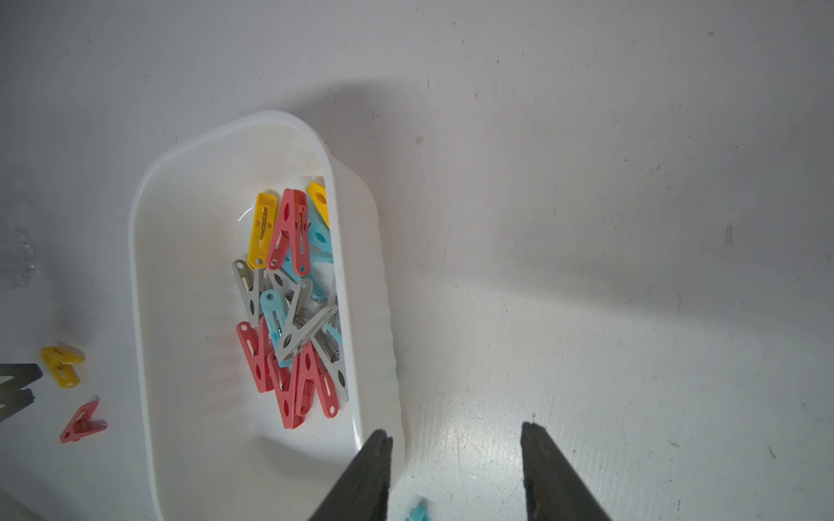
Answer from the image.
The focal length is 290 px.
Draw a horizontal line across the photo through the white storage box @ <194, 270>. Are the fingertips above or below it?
below
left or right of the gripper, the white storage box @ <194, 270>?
left
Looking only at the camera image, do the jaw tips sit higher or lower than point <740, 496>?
higher
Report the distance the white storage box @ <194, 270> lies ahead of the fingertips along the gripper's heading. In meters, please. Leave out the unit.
0.131
